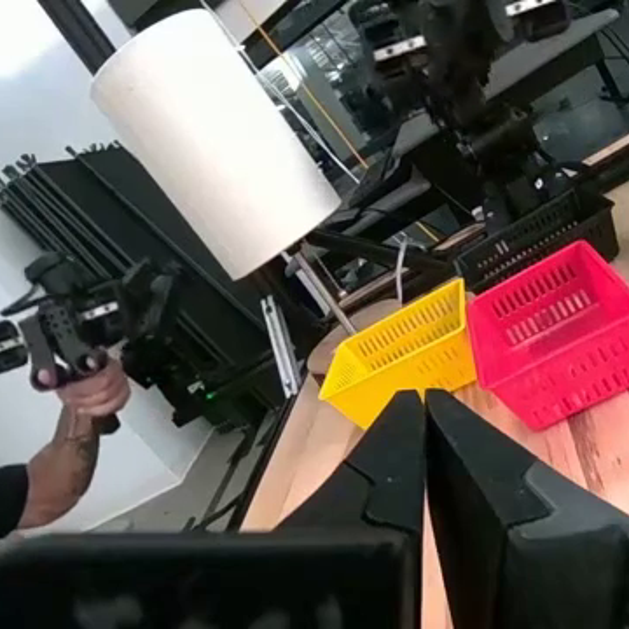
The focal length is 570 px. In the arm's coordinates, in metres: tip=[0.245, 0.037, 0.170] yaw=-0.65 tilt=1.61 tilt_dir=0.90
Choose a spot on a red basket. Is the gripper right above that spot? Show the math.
Red basket: pixel (556, 324)
Spot straight below the gripper: below the image
Offset right in the image: about 0.069 m
Offset up in the image: about 0.369 m
Image right, in the arm's axes = (cos(yaw), sin(yaw)) = (cos(-0.65), sin(-0.65)) = (0.796, -0.605)
Image up, in the arm's axes = (-sin(yaw), cos(yaw)) = (0.605, 0.796)
Move = offset right * image right + offset up * image up = 0.069 * (0.796, -0.605) + 0.369 * (0.605, 0.796) = (0.278, 0.252) m
Target = tip + move = (0.245, 0.037) + (0.278, 0.252) = (0.523, 0.289) m
Length of the move = sqrt(0.278^2 + 0.252^2) = 0.375 m
Lined up (within 0.02 m)? 0.375 >= 0.02, so no
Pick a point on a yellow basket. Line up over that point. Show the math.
Yellow basket: pixel (423, 357)
Spot straight below the gripper: below the image
Offset right in the image: about -0.042 m
Offset up in the image: about 0.351 m
Image right, in the arm's axes = (cos(yaw), sin(yaw)) = (cos(-0.65), sin(-0.65)) = (0.796, -0.605)
Image up, in the arm's axes = (-sin(yaw), cos(yaw)) = (0.605, 0.796)
Move = offset right * image right + offset up * image up = -0.042 * (0.796, -0.605) + 0.351 * (0.605, 0.796) = (0.179, 0.305) m
Target = tip + move = (0.245, 0.037) + (0.179, 0.305) = (0.424, 0.342) m
Length of the move = sqrt(0.179^2 + 0.305^2) = 0.354 m
Lined up before moving (within 0.02 m)? 0.354 >= 0.02, so no
